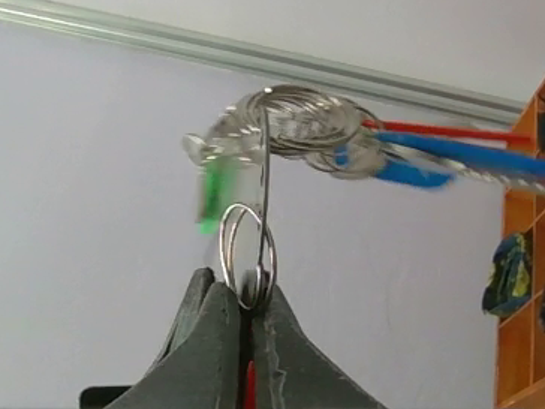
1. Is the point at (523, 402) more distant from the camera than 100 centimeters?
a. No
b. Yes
a
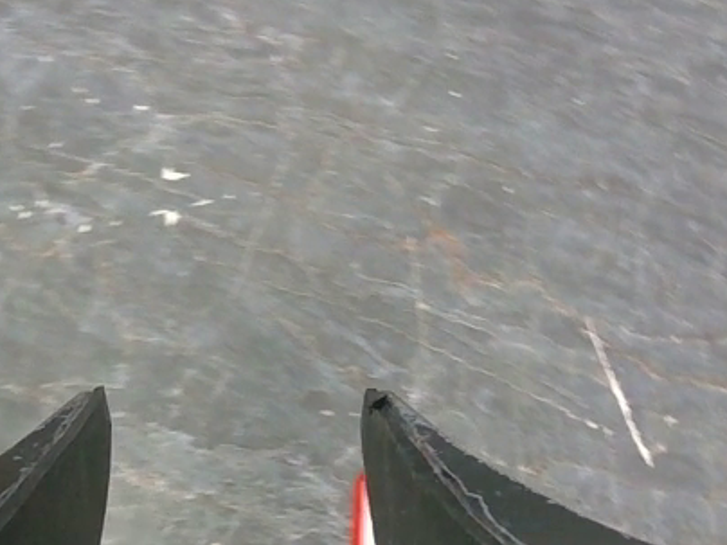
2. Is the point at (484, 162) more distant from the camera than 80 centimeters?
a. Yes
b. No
b
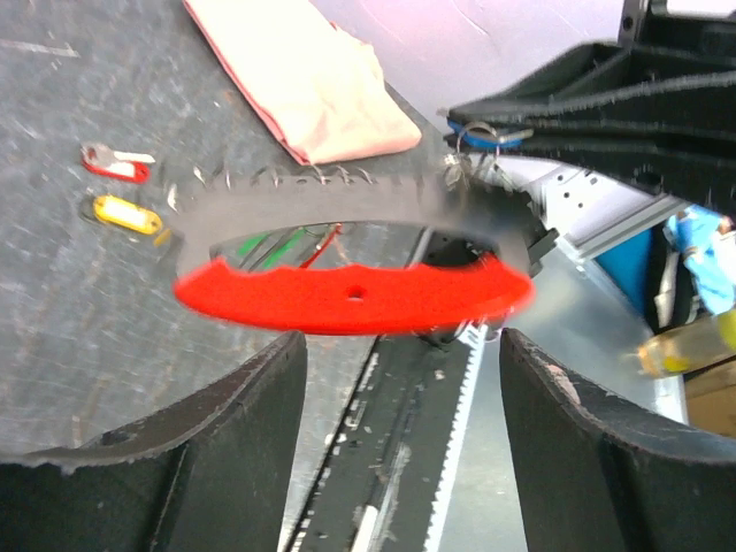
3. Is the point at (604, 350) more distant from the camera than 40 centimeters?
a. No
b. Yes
b
